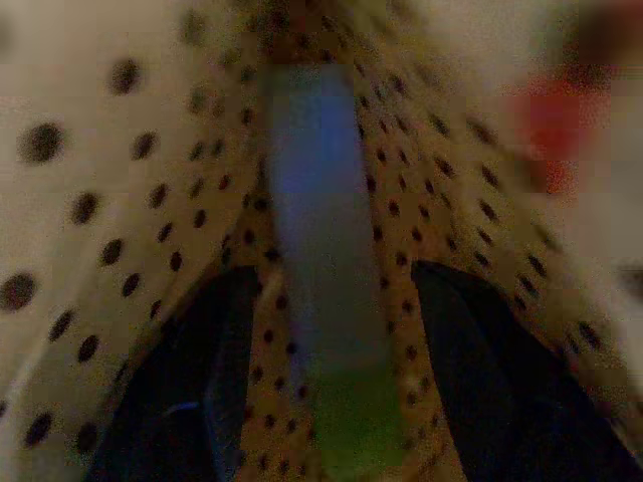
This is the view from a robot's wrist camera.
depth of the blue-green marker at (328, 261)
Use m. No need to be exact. The blue-green marker at (328, 261) sits about 0.10 m away.
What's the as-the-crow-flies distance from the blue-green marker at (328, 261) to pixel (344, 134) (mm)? Just about 33 mm.
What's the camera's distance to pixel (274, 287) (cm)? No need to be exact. About 11 cm from the camera.
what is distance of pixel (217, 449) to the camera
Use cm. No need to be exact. Somewhere near 6 cm.
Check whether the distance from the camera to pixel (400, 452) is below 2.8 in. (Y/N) N.
